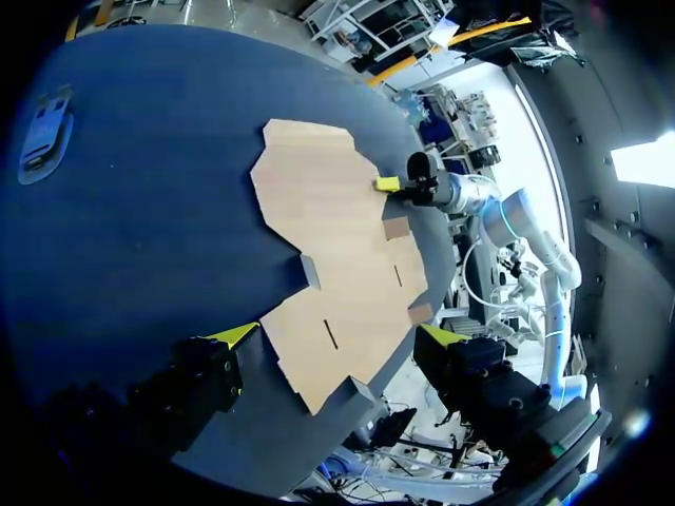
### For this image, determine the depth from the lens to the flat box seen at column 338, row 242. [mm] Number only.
304

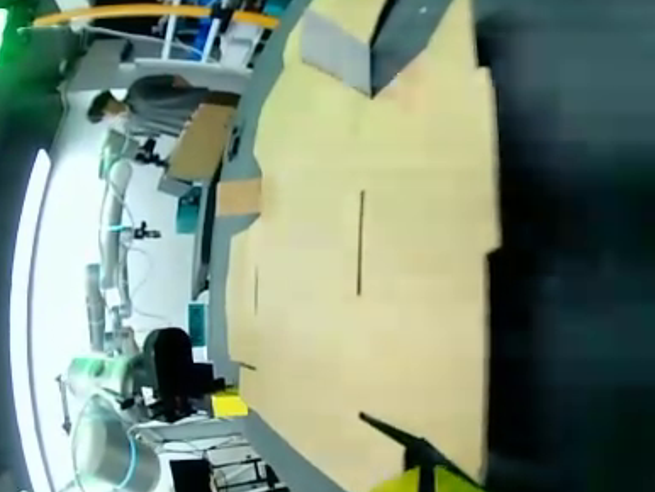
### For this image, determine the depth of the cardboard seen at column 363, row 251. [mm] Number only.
142

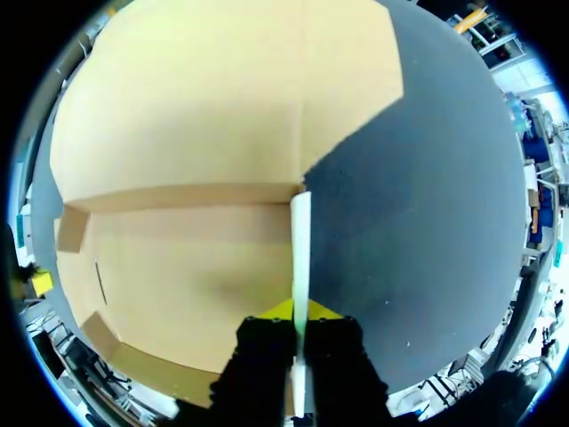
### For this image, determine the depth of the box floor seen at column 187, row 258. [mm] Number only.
100

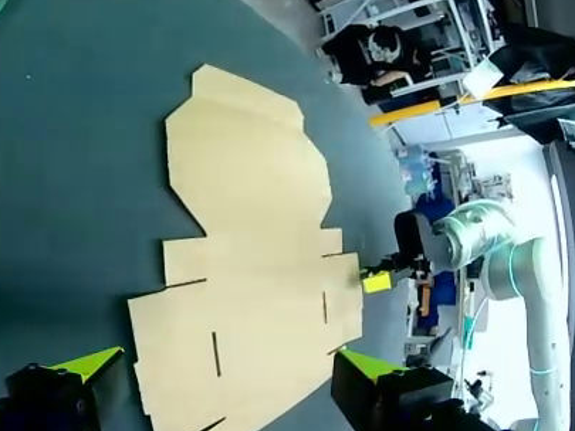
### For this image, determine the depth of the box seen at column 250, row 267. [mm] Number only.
292

